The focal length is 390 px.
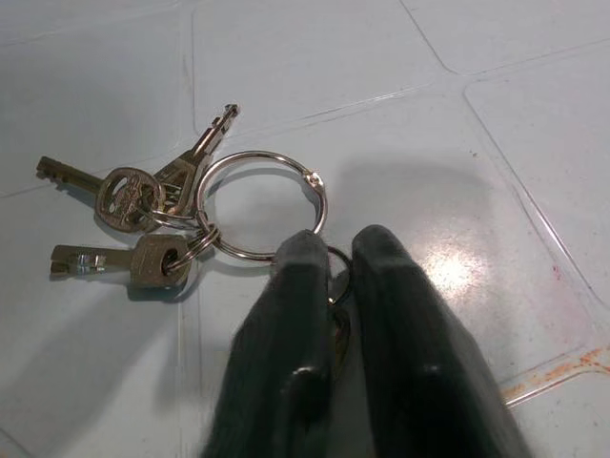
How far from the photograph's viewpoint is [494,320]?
0.097 meters

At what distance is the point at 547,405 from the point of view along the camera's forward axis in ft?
0.284

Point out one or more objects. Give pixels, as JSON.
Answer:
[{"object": "large split ring", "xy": [261, 205]}]

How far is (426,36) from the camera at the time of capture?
0.549 feet

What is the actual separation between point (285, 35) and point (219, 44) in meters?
0.029

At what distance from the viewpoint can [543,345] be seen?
0.305 ft

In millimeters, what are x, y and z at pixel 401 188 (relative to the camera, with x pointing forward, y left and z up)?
(120, -30, 13)

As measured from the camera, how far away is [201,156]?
0.127 metres

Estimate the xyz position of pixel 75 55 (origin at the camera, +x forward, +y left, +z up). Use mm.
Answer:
(165, 100, 75)

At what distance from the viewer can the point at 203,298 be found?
10.5 cm

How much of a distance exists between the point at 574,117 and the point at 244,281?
0.128 metres

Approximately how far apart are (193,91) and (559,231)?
13.4cm

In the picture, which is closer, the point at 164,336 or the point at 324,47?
the point at 164,336

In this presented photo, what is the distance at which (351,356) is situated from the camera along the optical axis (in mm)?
104

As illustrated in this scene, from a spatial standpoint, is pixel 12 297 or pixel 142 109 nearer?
pixel 12 297

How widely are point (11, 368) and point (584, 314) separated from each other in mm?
146

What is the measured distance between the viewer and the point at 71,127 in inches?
5.41
